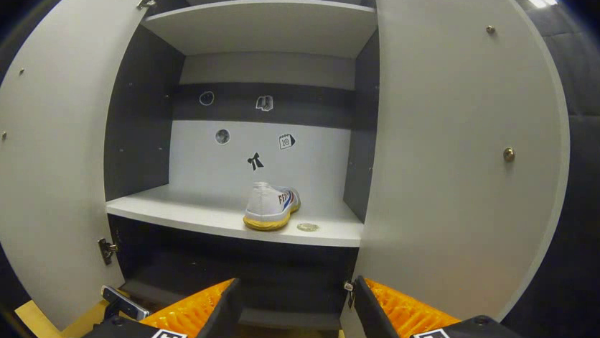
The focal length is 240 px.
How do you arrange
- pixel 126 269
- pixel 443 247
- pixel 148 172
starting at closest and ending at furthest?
1. pixel 443 247
2. pixel 126 269
3. pixel 148 172

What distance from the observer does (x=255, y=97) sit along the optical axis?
0.568 meters

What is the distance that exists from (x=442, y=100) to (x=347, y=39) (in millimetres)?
403

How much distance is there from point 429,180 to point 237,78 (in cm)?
55.8

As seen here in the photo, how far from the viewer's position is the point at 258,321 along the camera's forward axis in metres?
0.305

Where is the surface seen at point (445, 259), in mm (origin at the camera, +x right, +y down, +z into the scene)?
(109, 74, 133)

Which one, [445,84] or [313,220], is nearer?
[445,84]

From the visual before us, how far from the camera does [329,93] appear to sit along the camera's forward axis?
57.0cm

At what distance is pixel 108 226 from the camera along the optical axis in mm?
313

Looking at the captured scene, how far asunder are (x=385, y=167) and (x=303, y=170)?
0.329 metres

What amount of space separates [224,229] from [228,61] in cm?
50.8

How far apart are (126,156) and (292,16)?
0.481 metres

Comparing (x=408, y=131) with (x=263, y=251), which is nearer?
(x=408, y=131)

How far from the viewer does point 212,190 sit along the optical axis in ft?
1.938

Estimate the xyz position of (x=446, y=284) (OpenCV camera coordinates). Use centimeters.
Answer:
(10.8, 9.4, 12.2)

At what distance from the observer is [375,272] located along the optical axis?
25.3 centimetres

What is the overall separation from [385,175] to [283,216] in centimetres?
16.8

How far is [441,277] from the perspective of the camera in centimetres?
13.0

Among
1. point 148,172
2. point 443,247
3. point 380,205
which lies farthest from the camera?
point 148,172

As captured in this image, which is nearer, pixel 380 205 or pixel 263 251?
pixel 380 205

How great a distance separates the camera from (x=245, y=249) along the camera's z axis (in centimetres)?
56.9

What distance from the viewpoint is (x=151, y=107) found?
46.0 cm

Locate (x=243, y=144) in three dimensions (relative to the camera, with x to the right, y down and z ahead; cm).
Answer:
(-14.6, -7.4, 58.1)
